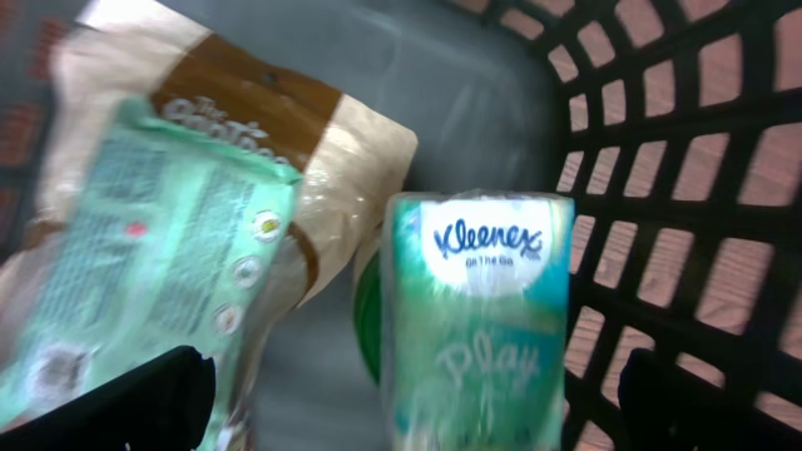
Q1. How far forward of the tool tip is the tan Pantree snack bag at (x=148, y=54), along the tool axis (mm)? No need to be exact. Number only.
A1. 122

Q2. In the robot's wrist image, does the tool tip move up or down to aim at the tan Pantree snack bag?
A2. up

Q3. what's the side-to-side gap from the fingers to the tan Pantree snack bag
Give it in mm. No need to be exact.
A3. left: 111

